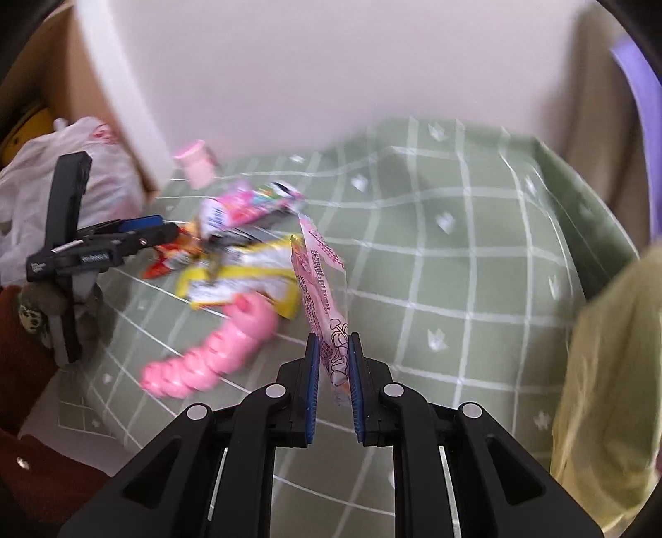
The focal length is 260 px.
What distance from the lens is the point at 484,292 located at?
6.52 inches

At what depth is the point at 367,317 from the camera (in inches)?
7.62

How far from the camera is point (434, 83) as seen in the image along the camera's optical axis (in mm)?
194

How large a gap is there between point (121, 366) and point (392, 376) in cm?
28.0

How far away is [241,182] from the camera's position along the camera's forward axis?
0.319 m

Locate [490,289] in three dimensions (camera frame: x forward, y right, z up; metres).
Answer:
(0.163, 0.118, -0.010)

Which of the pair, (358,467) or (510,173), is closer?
(358,467)

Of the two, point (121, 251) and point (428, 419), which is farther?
point (121, 251)

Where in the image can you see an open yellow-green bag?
(612,392)

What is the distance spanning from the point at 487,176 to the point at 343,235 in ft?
0.470

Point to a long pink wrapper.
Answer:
(321, 286)

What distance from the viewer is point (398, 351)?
175mm

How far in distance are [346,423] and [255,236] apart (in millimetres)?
186

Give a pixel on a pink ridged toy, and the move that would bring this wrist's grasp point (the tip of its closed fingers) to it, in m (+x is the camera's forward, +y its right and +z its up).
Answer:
(216, 347), offset (0.038, -0.083, -0.015)

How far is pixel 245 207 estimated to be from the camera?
0.260m

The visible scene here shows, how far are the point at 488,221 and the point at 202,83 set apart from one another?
387mm

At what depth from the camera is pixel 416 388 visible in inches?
6.10

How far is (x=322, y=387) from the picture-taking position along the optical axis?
165 mm

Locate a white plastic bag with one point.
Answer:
(27, 190)

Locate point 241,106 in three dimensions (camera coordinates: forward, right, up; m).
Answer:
(0.277, -0.121, 0.231)

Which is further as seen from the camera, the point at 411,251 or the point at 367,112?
the point at 367,112
